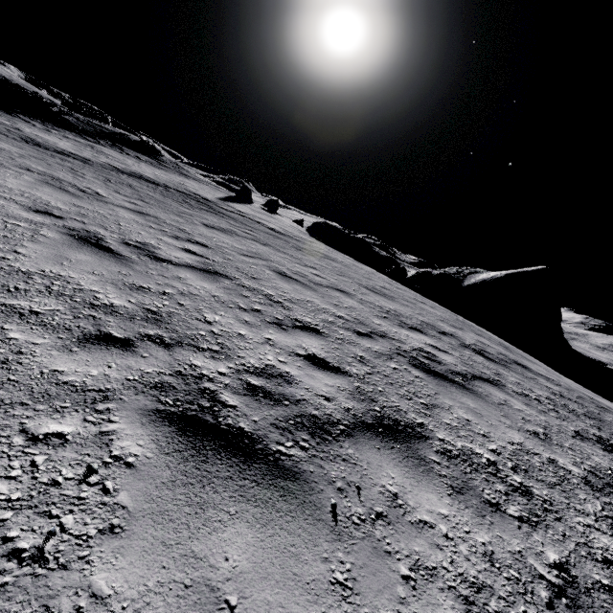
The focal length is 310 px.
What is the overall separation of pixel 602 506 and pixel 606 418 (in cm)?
560

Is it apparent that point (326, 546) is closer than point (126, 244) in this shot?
Yes

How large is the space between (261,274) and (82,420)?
17.4 ft

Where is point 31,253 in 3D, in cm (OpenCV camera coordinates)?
(-326, -63, 362)

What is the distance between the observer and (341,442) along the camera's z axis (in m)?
2.62

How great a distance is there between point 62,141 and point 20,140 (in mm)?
6500

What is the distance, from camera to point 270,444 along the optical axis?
2275 millimetres

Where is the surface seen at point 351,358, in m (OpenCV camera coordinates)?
(0.64, 0.75, 4.41)

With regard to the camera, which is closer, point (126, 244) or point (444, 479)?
point (444, 479)

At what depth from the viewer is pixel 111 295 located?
3441 millimetres

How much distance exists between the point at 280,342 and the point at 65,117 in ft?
110

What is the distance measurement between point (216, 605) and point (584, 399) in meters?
10.5

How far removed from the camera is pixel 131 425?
1957mm

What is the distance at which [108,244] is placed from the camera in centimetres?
496

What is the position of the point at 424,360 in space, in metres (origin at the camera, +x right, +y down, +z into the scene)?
(2.17, 0.99, 5.63)

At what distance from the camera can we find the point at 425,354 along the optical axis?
6020 millimetres

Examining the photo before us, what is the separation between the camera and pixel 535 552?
7.52ft

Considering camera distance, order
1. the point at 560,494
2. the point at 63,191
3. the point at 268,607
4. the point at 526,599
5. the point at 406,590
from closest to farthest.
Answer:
the point at 268,607, the point at 406,590, the point at 526,599, the point at 560,494, the point at 63,191

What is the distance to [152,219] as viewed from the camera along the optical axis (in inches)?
313

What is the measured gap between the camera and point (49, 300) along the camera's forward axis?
2.88 metres

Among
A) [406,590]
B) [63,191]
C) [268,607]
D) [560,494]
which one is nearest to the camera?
[268,607]

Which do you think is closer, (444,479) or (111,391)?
(111,391)

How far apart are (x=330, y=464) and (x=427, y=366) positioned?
3632 mm
